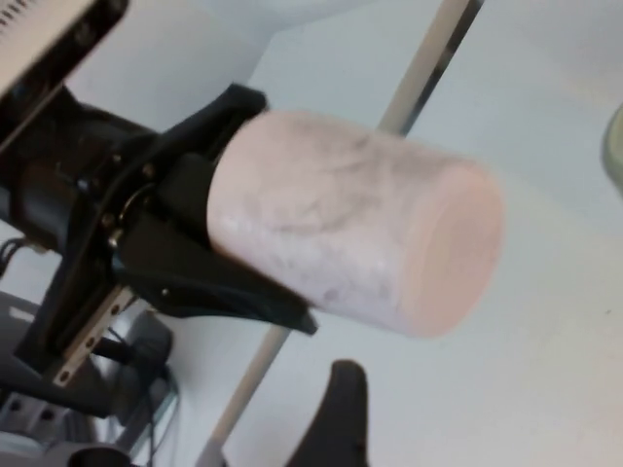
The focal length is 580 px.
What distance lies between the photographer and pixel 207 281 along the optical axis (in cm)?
20.7

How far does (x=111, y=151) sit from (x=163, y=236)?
4.1cm

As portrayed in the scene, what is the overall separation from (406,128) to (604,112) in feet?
0.997

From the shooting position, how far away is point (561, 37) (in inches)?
21.03

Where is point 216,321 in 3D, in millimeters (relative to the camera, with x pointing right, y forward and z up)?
(-131, 855, -106)

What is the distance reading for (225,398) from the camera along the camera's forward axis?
72.9cm

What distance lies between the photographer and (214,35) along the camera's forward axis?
130.7 cm

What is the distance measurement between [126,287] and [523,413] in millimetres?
286

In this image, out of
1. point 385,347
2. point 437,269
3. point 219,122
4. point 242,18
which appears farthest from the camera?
point 242,18

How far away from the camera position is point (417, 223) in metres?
0.168

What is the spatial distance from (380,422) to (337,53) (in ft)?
2.124

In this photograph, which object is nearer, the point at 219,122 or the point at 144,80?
the point at 219,122

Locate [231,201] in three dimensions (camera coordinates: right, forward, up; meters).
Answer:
(-0.025, 0.196, 0.016)

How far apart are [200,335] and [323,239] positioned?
2.390ft

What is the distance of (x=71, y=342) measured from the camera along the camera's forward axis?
23.5 cm

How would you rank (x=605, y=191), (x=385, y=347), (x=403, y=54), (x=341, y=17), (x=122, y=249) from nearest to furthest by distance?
(x=122, y=249) < (x=605, y=191) < (x=385, y=347) < (x=403, y=54) < (x=341, y=17)

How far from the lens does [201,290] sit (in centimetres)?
21.2

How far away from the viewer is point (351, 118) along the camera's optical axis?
2.634 feet

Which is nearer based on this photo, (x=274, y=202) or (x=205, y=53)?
(x=274, y=202)

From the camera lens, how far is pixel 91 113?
25.0cm

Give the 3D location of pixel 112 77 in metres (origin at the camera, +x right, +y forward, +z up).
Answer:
(-0.409, 1.245, 0.364)

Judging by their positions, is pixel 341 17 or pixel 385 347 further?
pixel 341 17

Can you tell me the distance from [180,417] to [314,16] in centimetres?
74.8
